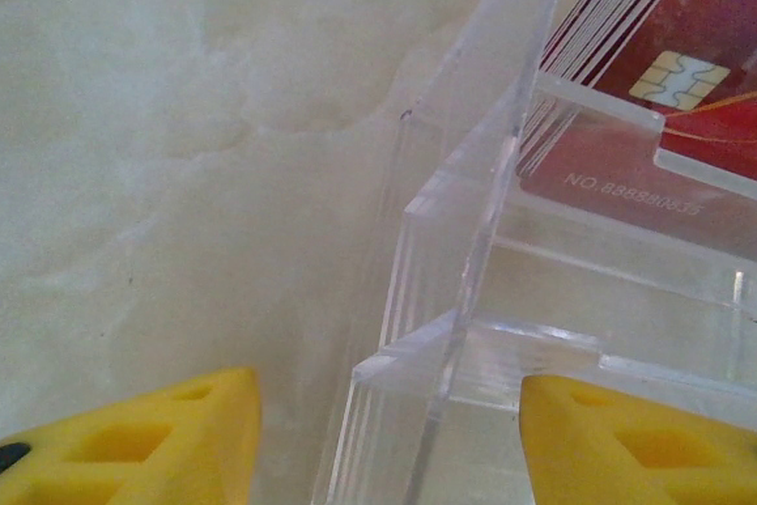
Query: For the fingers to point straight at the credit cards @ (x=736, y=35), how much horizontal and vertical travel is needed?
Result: The move is 48 millimeters right and 62 millimeters up.
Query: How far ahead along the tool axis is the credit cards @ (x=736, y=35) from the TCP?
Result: That'd be 5 millimeters.
